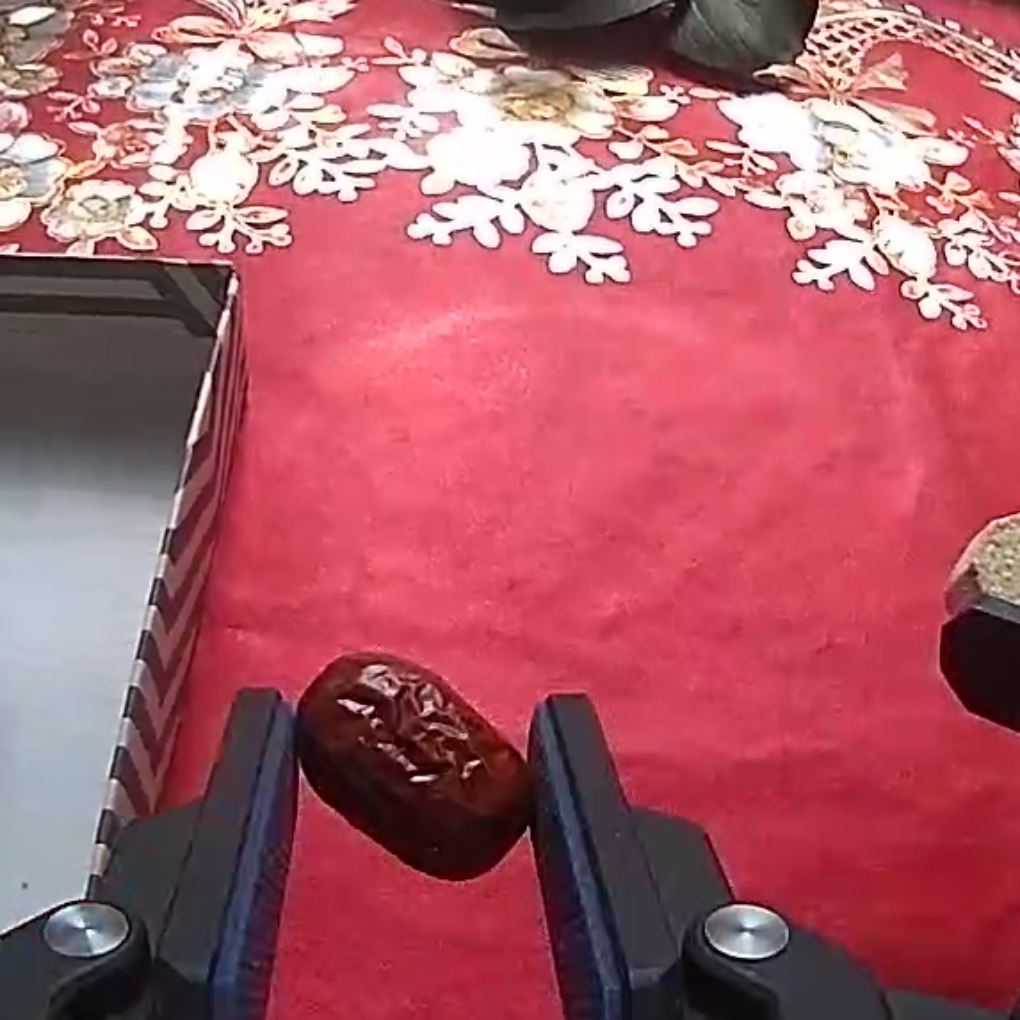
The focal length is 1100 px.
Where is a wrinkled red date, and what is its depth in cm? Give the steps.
Position in the image: (396, 748)
Opposite edges: (313, 682), (510, 846)
Size in pixels = √((510 − 313)² + (846 − 682)²) = 256 px
Physical size ≈ 2.7 cm
Distance = focal length × physical size ÷ size in pixels = 1100 × 2.7 ÷ 256 = 11.6 cm
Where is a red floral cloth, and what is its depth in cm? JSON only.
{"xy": [643, 387], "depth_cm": 25.7}
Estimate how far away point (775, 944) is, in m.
0.077
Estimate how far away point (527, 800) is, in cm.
11.1
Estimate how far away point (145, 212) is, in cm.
29.4
